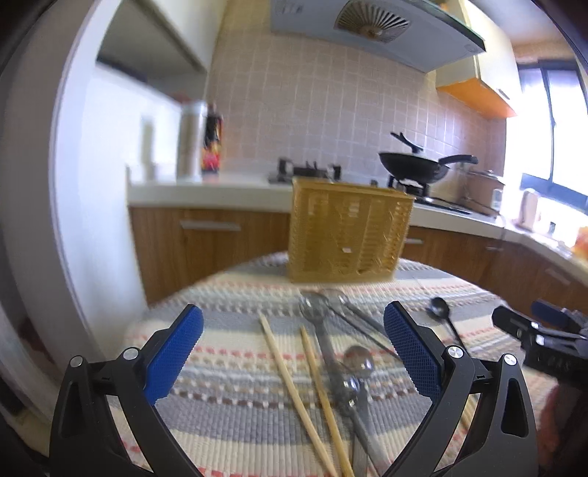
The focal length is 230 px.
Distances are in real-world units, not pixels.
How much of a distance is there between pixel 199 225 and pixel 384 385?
46.2 cm

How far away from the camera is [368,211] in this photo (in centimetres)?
29.6

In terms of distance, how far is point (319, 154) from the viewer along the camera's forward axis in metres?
1.011

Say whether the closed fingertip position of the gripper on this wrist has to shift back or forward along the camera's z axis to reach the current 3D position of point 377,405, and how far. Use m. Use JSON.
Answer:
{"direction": "forward", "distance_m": 0.022}

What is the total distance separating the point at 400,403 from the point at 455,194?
1.423m

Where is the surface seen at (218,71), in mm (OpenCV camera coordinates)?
(-357, -817, 802)

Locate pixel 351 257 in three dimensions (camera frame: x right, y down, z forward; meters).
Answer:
(0.084, 0.020, 0.323)

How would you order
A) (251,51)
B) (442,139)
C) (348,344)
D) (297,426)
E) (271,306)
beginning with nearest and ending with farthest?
(297,426), (348,344), (271,306), (251,51), (442,139)

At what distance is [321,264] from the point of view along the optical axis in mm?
324

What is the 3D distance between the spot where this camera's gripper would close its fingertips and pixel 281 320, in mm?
140

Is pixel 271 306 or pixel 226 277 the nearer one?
pixel 271 306

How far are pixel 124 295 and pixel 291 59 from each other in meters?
1.156

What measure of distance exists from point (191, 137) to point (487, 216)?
1208 mm

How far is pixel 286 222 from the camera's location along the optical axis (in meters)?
0.498

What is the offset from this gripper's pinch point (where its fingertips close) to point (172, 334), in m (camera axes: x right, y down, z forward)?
(-0.051, 0.004, -0.051)

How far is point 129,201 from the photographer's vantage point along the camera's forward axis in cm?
43.0

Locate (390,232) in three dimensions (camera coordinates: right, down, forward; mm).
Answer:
(144, -17, 317)

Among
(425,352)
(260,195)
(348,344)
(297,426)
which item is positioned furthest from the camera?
(260,195)

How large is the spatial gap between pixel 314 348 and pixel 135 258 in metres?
0.514

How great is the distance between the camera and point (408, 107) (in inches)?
37.26

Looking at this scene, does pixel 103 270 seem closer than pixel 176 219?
Yes

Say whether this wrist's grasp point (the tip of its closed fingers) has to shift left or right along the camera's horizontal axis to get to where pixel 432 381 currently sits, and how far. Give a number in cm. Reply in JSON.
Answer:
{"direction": "right", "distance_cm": 5.0}

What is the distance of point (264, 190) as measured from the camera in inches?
18.16

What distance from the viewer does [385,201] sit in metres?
0.293

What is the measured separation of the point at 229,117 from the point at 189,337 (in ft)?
3.450

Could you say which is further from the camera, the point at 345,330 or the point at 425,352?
the point at 345,330

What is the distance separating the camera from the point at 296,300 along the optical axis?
0.977 feet
